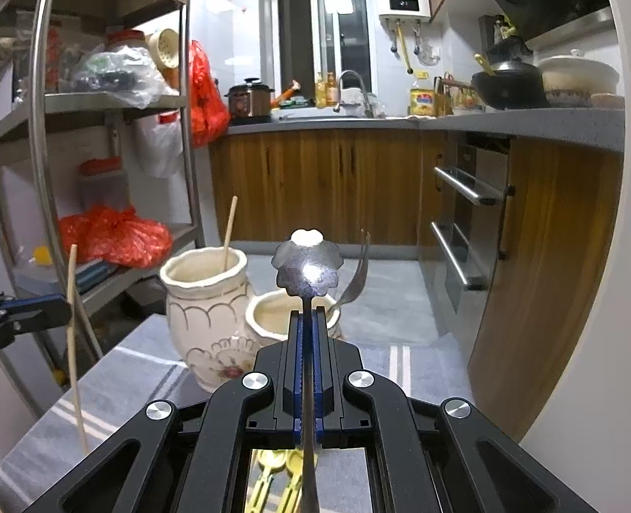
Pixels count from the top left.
If you measured from the camera, would the point at (466, 13) or the point at (169, 379) be closer? Answer: the point at (169, 379)
Depth reading at the point at (275, 53) in metres? Answer: 2.00 m from the camera.
Depth estimate for the point at (520, 19), please. [metres] Answer: That's 0.83 m.
Is it the point at (110, 178) or the point at (346, 30) that's closer to the camera? Answer: The point at (110, 178), by the look of it.
What distance separates the point at (60, 270) from the camera in metres? Answer: Close to 0.47 m.
